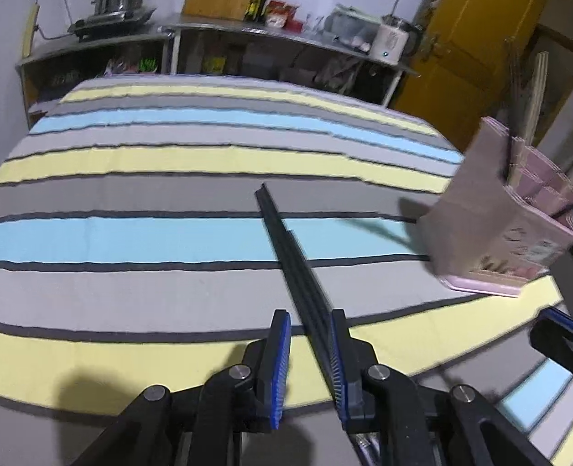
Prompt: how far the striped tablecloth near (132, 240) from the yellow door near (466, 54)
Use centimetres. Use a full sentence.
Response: The distance from the striped tablecloth near (132, 240) to the yellow door near (466, 54) is 177.9 cm.

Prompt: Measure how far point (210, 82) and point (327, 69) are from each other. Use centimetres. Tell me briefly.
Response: The Euclidean distance from point (210, 82) to point (327, 69) measures 111.6 cm.

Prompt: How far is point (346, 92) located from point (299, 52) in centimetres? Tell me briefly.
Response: The 3D distance between point (346, 92) and point (299, 52) comes to 37.2 cm.

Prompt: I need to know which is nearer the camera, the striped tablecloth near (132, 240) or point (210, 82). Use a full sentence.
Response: Of point (210, 82) and the striped tablecloth near (132, 240), the one nearer the lens is the striped tablecloth near (132, 240).

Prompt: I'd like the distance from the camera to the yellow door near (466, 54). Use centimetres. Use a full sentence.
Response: Relative to the camera, the yellow door near (466, 54) sits at a depth of 110.6 cm.

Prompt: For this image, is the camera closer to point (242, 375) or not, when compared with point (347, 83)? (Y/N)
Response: Y

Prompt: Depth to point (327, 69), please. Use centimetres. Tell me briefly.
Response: The distance between the lens and point (327, 69) is 129.5 cm.

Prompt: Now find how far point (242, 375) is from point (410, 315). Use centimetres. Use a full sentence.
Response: The real-world distance between point (410, 315) and point (242, 375) is approximately 16.6 cm.

